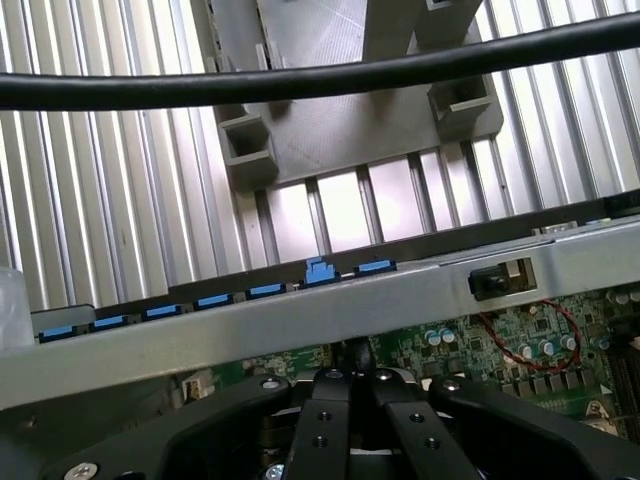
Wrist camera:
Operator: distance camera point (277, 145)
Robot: Around 295 millimetres.
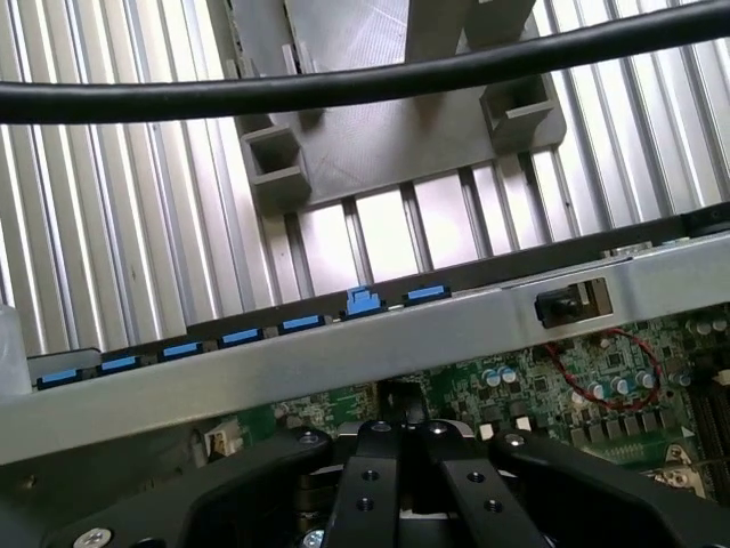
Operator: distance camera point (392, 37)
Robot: Around 294 millimetres.
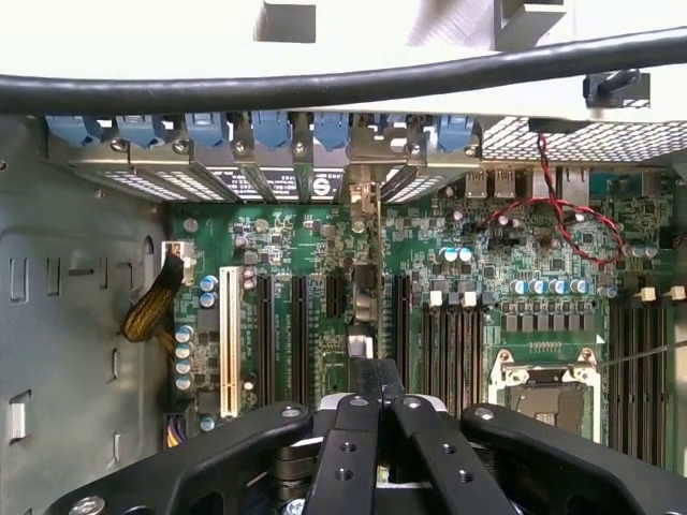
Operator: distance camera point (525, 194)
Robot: Around 250 millimetres.
